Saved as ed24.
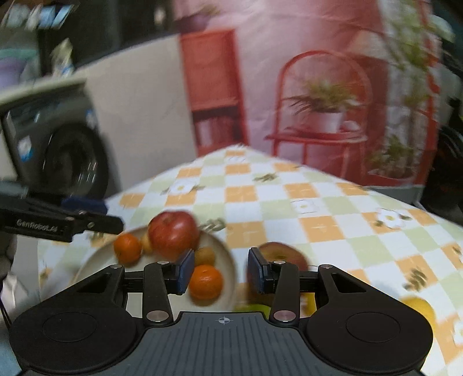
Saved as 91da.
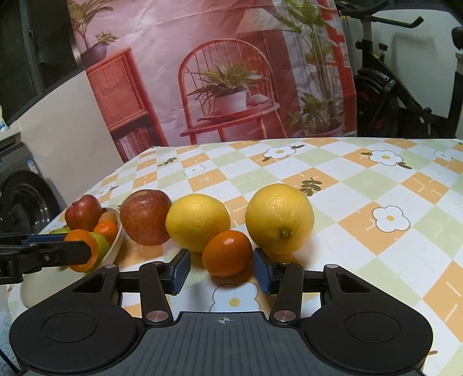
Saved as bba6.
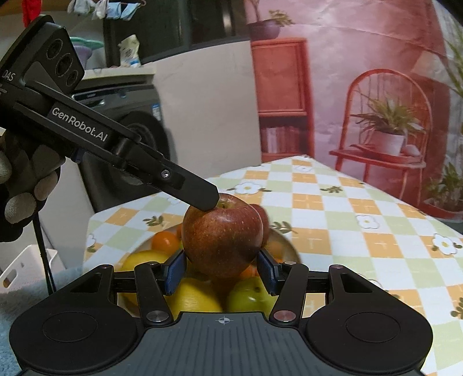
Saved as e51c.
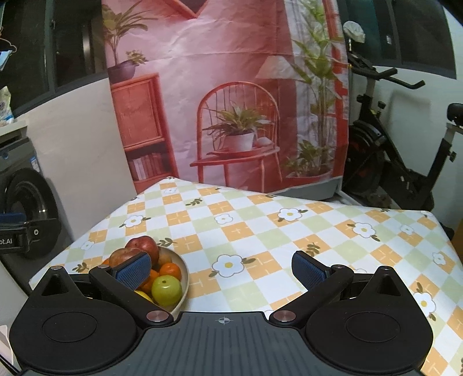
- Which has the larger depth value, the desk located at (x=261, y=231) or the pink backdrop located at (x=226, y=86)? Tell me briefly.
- My answer is the pink backdrop.
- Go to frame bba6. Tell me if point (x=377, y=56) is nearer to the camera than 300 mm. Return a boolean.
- False
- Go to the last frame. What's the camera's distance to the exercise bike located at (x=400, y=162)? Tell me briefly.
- About 795 mm.
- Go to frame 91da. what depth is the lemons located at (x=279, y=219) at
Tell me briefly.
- Approximately 142 mm.
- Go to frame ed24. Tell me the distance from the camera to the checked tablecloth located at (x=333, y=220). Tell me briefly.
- Somewhere near 298 mm.
